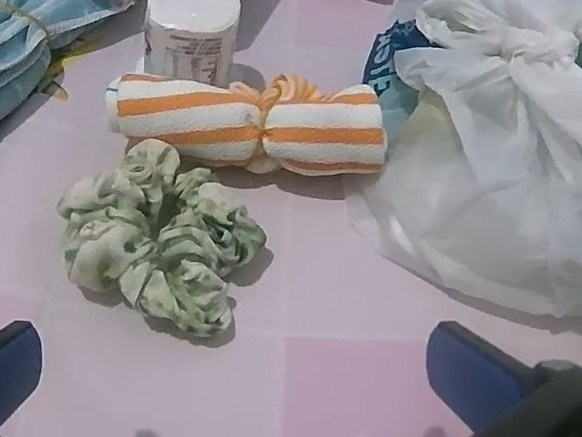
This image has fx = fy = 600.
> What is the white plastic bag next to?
The striped rolled cloth
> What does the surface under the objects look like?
It is a pale pink surface with a pattern of lighter and darker squares.
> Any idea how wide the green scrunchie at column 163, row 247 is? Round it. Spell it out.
Eight centimetres.
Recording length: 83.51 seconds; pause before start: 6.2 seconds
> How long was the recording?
83.51 seconds
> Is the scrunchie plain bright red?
No, the scrunchie is a patterned green and pale cream colour.
